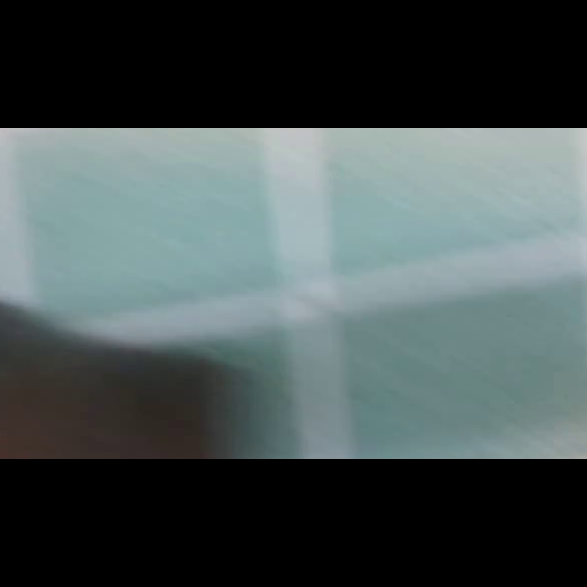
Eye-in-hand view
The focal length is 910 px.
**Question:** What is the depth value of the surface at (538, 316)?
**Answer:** roughly 13.7 cm

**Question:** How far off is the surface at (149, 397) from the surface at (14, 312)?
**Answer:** roughly 2.5 cm

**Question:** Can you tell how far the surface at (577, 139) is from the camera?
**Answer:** roughly 13.2 cm

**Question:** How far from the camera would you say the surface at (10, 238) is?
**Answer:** roughly 14.0 cm

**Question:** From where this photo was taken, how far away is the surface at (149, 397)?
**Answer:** roughly 14.3 cm

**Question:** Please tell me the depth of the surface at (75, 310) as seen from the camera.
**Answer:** roughly 14.2 cm

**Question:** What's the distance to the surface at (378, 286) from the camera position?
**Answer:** roughly 13.8 cm

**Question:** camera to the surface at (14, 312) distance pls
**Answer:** roughly 14.3 cm

